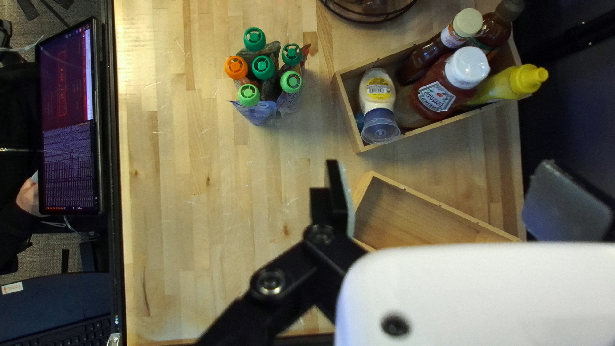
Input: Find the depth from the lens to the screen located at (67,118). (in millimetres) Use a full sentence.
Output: Relative to the camera, the screen located at (67,118) sits at a depth of 651 millimetres.
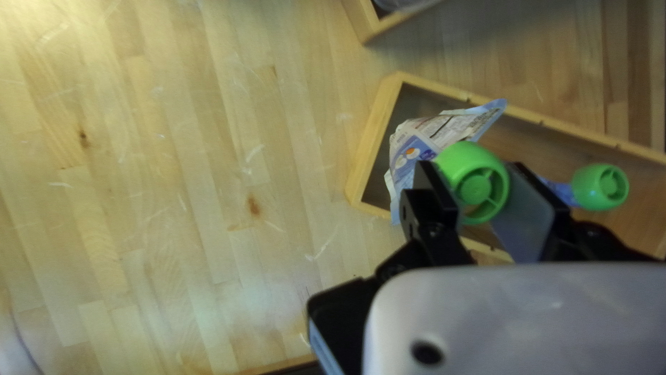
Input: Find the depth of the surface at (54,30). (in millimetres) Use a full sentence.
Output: Relative to the camera, the surface at (54,30) sits at a depth of 329 millimetres.
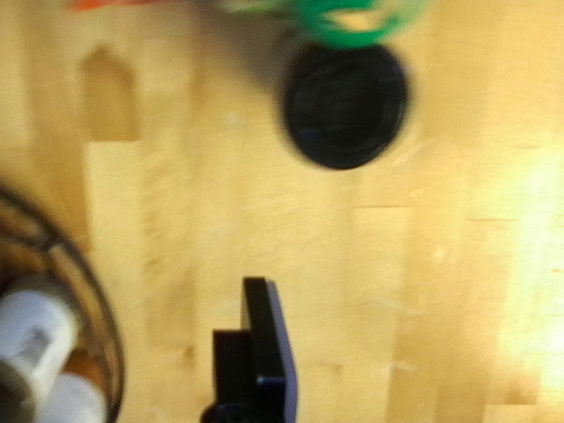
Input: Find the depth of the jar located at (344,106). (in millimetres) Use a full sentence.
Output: Relative to the camera, the jar located at (344,106) sits at a depth of 221 millimetres.
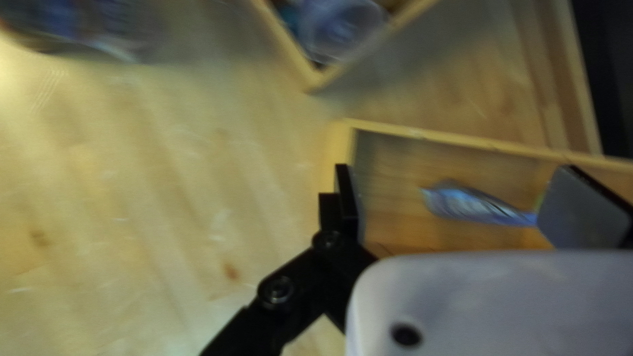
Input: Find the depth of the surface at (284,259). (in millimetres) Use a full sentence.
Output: Relative to the camera, the surface at (284,259) sits at a depth of 361 millimetres.
